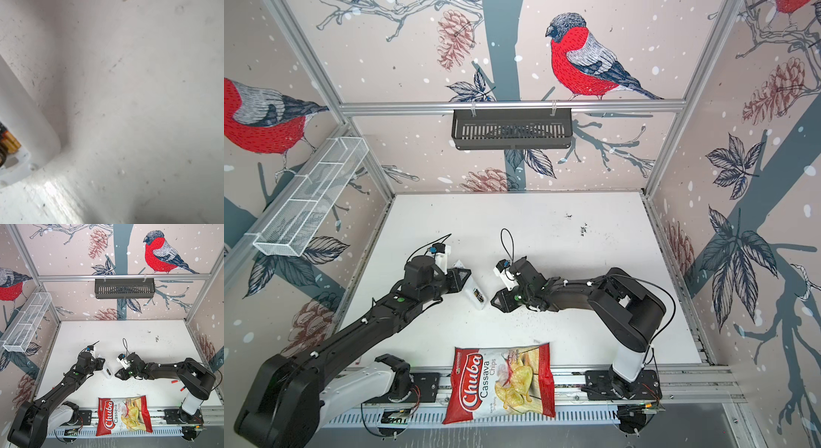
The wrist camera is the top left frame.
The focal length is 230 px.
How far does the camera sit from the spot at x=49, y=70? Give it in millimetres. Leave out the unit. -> 141
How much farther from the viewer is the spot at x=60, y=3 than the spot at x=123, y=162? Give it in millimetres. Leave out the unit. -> 26
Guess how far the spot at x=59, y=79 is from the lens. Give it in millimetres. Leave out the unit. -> 138
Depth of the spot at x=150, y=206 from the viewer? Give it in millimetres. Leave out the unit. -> 115
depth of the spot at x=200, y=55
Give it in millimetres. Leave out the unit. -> 118
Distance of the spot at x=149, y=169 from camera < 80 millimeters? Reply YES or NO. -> NO
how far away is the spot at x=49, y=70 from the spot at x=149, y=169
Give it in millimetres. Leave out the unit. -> 78
